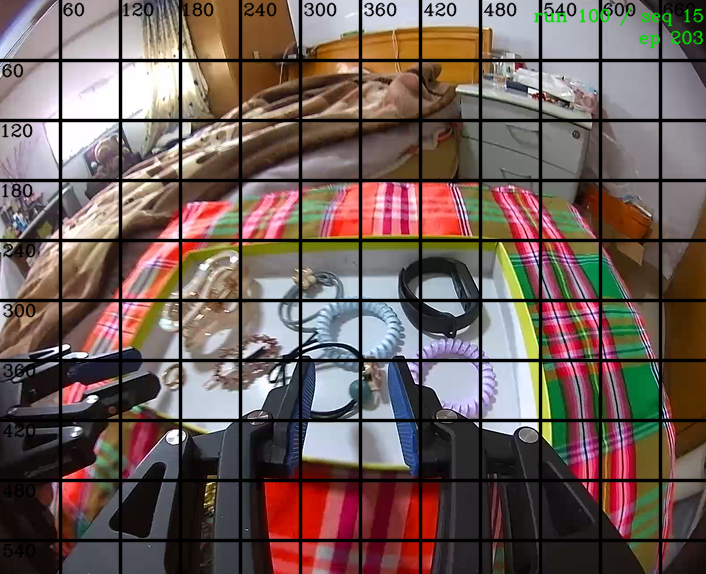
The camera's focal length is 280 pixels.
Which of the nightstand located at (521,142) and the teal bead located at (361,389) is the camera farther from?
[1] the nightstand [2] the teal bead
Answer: [1] the nightstand
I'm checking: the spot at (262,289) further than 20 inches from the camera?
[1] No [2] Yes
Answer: [1] No
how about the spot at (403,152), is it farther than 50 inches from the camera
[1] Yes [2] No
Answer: [2] No
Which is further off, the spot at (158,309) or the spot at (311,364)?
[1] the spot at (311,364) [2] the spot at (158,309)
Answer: [2] the spot at (158,309)
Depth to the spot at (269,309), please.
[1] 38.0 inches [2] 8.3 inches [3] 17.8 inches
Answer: [2] 8.3 inches
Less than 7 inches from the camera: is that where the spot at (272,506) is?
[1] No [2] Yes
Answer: [2] Yes
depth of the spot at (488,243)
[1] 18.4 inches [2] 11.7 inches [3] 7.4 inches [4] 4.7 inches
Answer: [3] 7.4 inches
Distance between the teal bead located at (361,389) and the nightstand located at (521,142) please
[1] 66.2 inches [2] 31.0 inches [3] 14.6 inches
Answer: [2] 31.0 inches
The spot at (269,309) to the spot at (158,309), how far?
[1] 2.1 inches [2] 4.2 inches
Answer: [2] 4.2 inches
